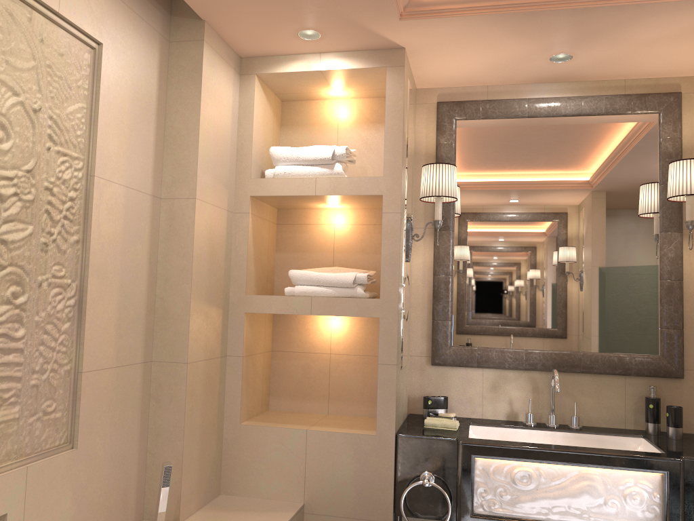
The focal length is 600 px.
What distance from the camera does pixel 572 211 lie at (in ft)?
9.39

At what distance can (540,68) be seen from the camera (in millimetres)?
2783

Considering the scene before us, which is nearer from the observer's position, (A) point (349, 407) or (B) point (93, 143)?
(B) point (93, 143)

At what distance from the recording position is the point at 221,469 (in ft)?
8.65

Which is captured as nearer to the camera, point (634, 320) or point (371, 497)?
point (371, 497)

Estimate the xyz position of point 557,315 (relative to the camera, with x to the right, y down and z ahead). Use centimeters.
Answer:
(99, 26, 284)

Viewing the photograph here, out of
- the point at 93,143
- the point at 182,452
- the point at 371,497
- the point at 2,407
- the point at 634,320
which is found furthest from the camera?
the point at 634,320

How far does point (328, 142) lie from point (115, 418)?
165 centimetres

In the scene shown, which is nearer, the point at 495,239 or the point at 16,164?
the point at 16,164

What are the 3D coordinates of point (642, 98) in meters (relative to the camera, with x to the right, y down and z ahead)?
(1.39, -0.76, 2.81)

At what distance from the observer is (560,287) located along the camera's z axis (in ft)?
9.34

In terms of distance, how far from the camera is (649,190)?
2795 mm

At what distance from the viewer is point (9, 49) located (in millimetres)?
1645

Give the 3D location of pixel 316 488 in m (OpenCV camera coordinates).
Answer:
(-0.13, 0.96, 2.54)

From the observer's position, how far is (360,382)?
2.91 meters

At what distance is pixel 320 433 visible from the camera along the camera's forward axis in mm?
2552

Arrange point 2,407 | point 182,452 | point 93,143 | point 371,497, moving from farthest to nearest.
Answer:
point 371,497
point 182,452
point 93,143
point 2,407

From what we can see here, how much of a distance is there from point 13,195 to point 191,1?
1045 mm

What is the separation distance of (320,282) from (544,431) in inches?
47.8

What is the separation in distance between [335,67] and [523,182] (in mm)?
1055

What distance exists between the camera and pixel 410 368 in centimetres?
298

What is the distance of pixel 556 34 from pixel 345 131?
1.07 m

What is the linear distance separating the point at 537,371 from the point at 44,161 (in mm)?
2254
